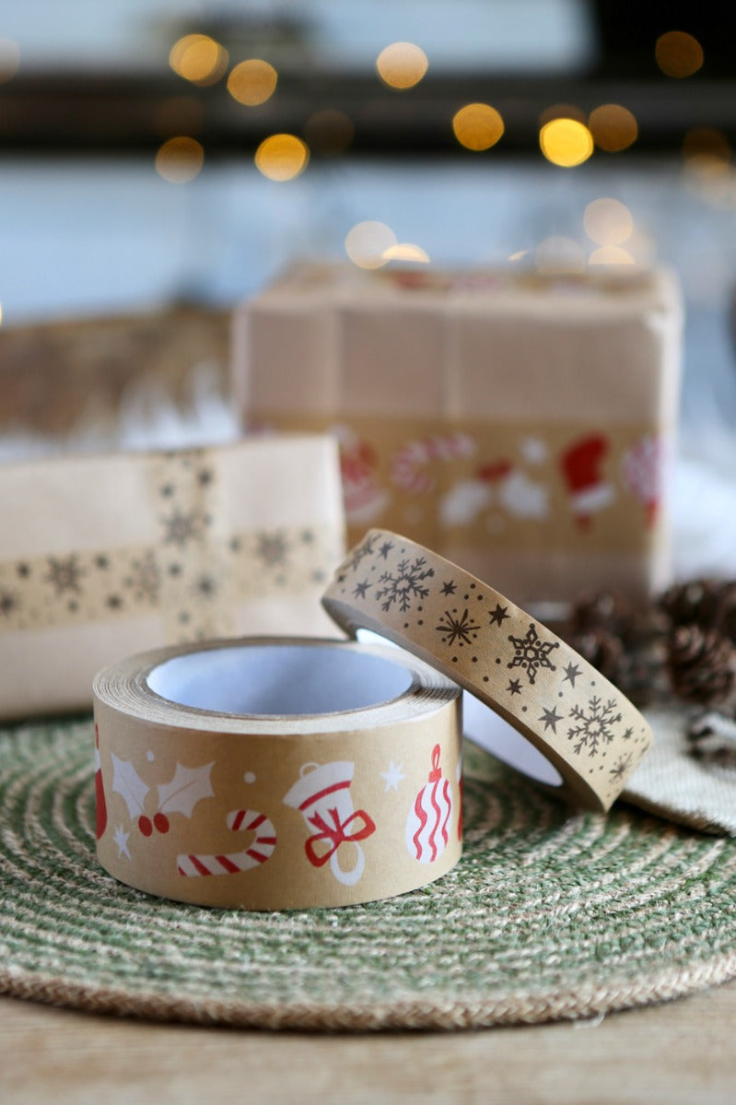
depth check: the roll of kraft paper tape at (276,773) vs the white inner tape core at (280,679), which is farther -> The white inner tape core
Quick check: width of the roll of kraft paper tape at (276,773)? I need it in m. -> 0.094 metres
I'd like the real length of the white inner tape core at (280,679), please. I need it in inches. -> 3.1 inches
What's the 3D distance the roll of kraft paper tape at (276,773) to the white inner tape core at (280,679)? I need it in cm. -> 8.7 centimetres
